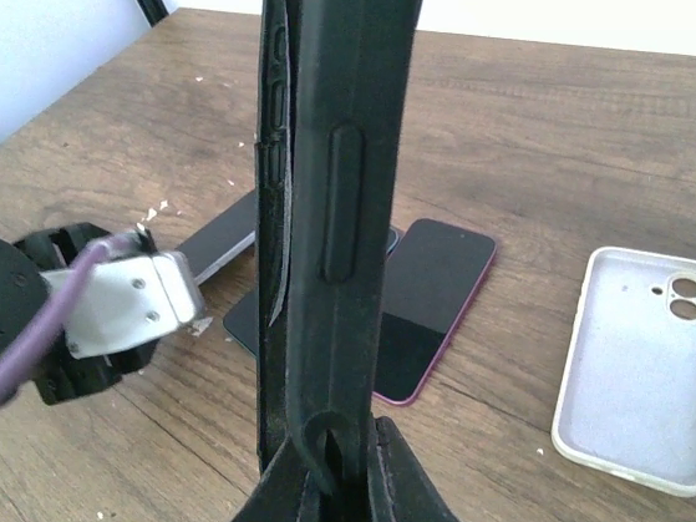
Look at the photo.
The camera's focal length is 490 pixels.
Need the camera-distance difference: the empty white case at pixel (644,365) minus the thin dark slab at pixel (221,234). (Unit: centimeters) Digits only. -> -13.9
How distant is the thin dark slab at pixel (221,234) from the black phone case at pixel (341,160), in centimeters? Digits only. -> 39.4
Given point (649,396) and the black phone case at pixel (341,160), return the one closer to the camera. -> black phone case at pixel (341,160)
